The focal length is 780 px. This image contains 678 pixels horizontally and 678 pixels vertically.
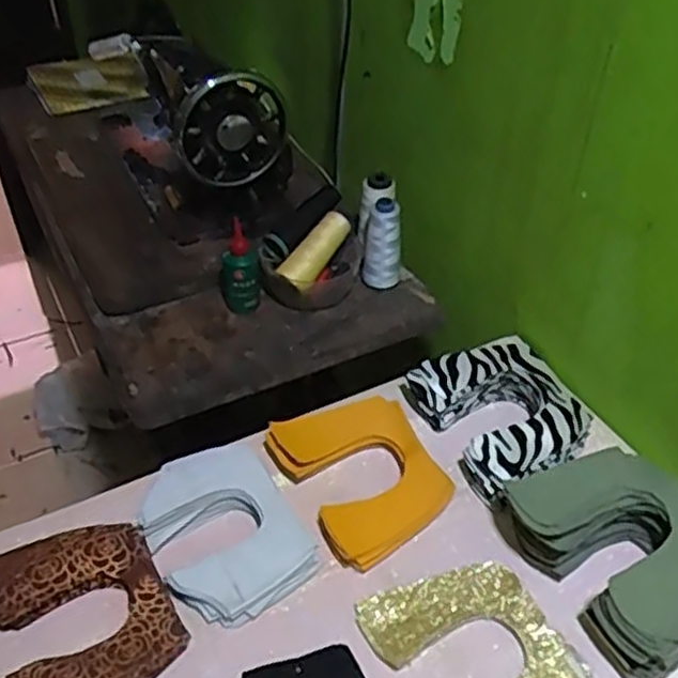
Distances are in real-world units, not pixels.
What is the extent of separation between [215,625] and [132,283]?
49.4 cm

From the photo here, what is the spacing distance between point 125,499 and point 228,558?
0.423ft

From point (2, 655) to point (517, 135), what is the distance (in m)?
0.687

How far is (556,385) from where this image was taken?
0.776 m

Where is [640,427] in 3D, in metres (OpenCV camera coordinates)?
(0.289, 0.085, 0.746)

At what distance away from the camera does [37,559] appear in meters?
0.647

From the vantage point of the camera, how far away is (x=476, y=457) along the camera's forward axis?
72.5 cm

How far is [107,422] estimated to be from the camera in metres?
1.690

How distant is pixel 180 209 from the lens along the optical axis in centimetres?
105.7

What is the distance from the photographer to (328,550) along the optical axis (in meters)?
0.687

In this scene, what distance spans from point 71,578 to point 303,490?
21.8cm

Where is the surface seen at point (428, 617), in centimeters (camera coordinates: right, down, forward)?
(7.3, 22.8, 63.2)

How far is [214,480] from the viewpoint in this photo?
0.697m

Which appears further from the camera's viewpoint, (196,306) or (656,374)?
(196,306)

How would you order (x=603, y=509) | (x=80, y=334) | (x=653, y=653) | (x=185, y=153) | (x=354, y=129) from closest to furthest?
(x=653, y=653) < (x=603, y=509) < (x=185, y=153) < (x=354, y=129) < (x=80, y=334)

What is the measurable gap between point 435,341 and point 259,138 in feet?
1.080

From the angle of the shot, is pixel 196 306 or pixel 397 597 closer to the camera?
pixel 397 597

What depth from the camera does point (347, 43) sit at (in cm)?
104.9

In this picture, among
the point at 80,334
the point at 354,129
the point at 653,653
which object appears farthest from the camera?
the point at 80,334

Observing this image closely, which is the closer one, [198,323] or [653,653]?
[653,653]

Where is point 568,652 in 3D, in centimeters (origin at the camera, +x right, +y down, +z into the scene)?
(17.9, 24.5, 60.5)

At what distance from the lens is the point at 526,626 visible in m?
0.620

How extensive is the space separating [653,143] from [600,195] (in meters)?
0.084
